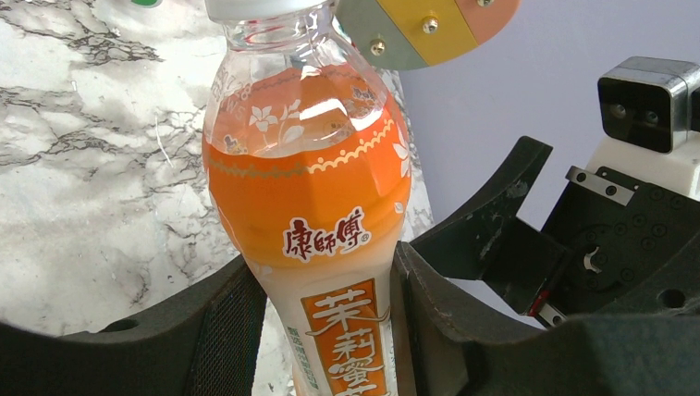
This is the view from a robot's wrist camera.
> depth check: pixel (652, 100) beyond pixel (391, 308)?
Yes
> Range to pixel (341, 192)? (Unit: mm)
92 mm
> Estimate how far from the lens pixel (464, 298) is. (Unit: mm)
91 mm
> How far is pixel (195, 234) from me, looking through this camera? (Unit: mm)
310 mm
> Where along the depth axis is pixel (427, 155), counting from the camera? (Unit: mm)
832 mm
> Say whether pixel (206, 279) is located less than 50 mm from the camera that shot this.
No
